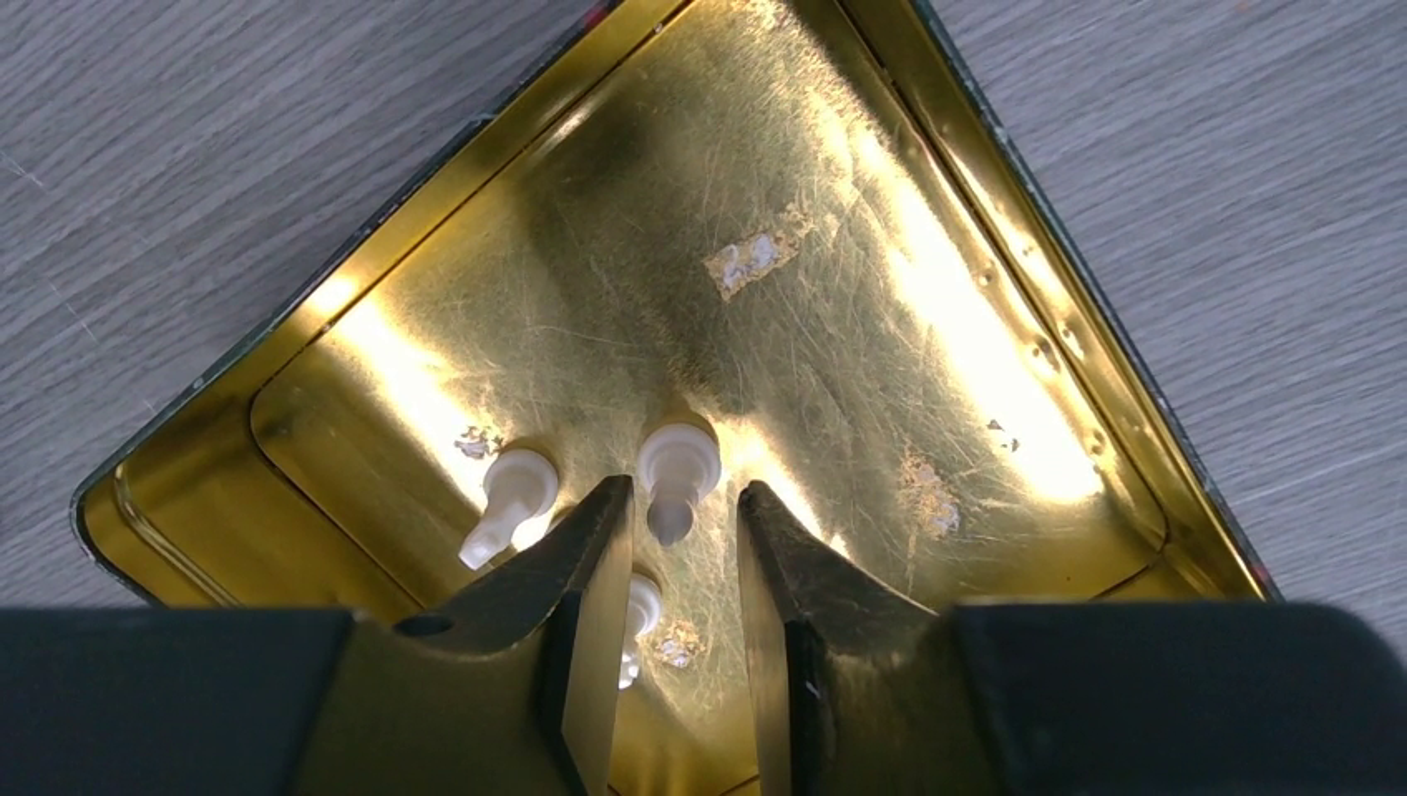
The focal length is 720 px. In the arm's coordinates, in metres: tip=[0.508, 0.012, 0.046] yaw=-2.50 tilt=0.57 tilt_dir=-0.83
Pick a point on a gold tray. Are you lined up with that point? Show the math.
Gold tray: at (735, 239)
Spot straight below the gripper: (680, 493)
Gap right in the picture ~ 0.011 m
Gap up in the picture ~ 0.049 m
Picture right, in the arm's axes = (cos(yaw), sin(yaw)) = (cos(-2.50), sin(-2.50)) = (-0.801, -0.598)
Picture up, in the arm's axes = (-sin(yaw), cos(yaw)) = (0.598, -0.801)
Move = gap right * picture right + gap up * picture up = 0.011 * (-0.801, -0.598) + 0.049 * (0.598, -0.801) = (0.020, -0.046) m
Goal = tip + move = (0.508, 0.012) + (0.020, -0.046) = (0.528, -0.034) m
Length of the move = sqrt(0.020**2 + (-0.046)**2) = 0.050 m
Lined up (within 0.02 m)? 0.050 >= 0.02, so no
